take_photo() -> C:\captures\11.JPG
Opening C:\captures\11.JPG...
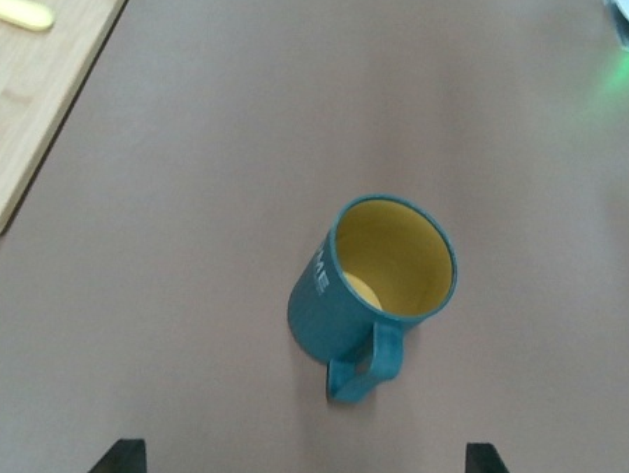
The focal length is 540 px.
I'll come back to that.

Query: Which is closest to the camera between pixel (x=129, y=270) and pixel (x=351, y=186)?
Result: Pixel (x=129, y=270)
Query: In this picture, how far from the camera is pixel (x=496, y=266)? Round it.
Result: About 46 centimetres
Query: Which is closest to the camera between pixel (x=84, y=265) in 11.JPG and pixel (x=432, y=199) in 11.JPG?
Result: Pixel (x=84, y=265) in 11.JPG
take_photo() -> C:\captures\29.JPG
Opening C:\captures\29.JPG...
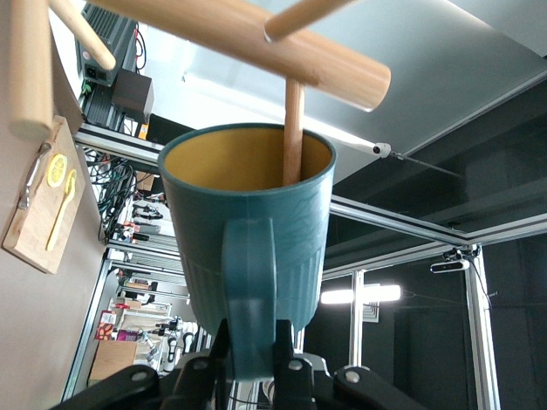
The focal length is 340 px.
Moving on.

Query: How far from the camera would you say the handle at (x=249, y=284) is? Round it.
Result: About 11 centimetres
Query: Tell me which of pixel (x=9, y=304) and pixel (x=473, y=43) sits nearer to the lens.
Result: Pixel (x=9, y=304)
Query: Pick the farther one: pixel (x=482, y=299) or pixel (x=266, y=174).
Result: Pixel (x=482, y=299)
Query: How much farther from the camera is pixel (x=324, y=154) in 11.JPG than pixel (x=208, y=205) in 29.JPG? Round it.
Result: 34 centimetres
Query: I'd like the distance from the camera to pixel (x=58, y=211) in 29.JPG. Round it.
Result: About 68 centimetres
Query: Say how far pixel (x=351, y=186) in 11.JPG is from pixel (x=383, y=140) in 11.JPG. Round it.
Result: About 7 centimetres
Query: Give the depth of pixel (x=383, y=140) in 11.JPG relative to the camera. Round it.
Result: About 49 centimetres
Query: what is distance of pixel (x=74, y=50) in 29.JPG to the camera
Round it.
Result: About 60 centimetres
